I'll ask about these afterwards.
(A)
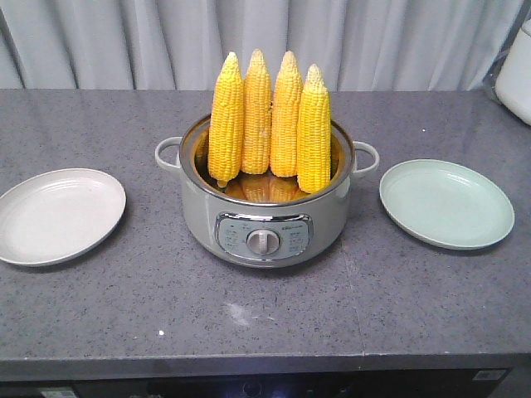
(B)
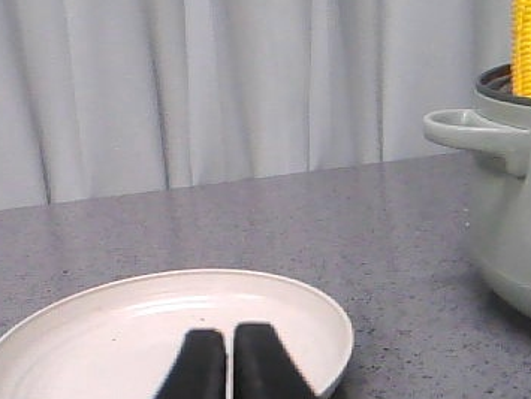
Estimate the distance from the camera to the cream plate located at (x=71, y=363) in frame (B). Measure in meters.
0.416
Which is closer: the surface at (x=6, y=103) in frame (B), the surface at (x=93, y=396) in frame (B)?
surface at (x=93, y=396) in frame (B)
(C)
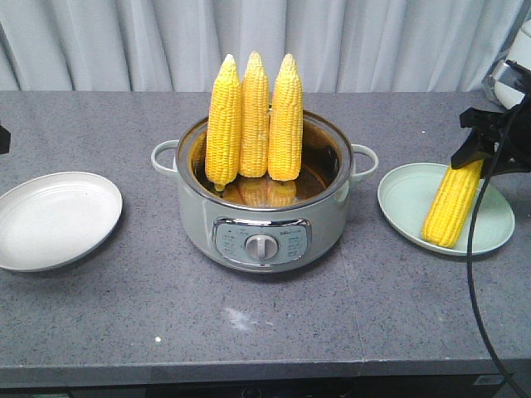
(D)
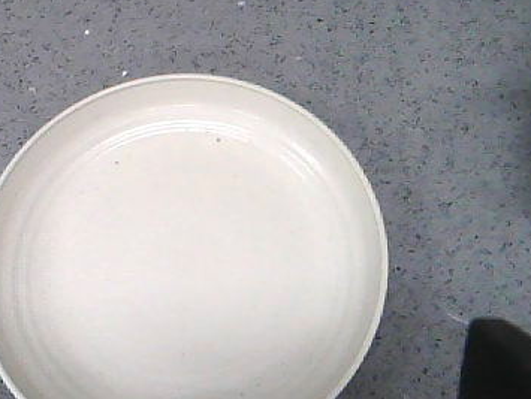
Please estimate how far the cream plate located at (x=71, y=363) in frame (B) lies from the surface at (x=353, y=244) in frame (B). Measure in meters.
0.256
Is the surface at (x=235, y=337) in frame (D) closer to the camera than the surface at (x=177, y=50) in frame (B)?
yes
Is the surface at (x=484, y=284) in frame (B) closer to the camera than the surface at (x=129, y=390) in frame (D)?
no
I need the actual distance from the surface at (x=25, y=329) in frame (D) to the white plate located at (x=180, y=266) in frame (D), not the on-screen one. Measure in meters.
0.078
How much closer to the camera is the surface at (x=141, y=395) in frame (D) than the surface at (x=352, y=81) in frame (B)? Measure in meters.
0.471
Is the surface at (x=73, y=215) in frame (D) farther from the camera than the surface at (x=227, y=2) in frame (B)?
no
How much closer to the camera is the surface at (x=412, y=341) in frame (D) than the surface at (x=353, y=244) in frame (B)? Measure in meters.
0.227
